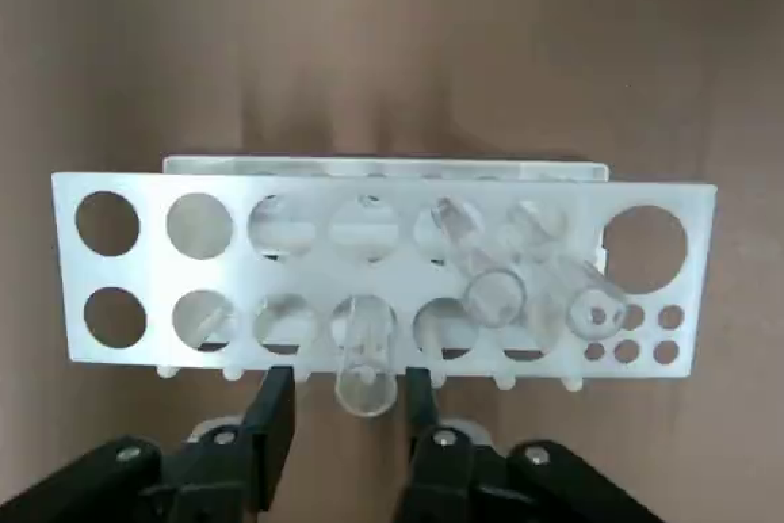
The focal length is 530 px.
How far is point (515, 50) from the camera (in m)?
0.256
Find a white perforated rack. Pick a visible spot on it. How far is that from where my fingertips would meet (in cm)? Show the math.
Where the fingertips would meet: pixel (350, 394), depth ≈ 15.6 cm
White perforated rack: pixel (243, 264), depth ≈ 18.0 cm
Ahead = object depth - fingertip depth = 18.0 - 15.6 = 2.4 cm
Right of the fingertips ≈ -3.8 cm
Down from the fingertips ≈ -3.7 cm
Straight-line distance = sqrt(ahead^2 + right^2 + down^2) = sqrt(2.4^2 + (-3.8)^2 + (-3.7)^2) = 5.8 cm
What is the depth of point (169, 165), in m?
0.265
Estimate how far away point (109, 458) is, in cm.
10.0
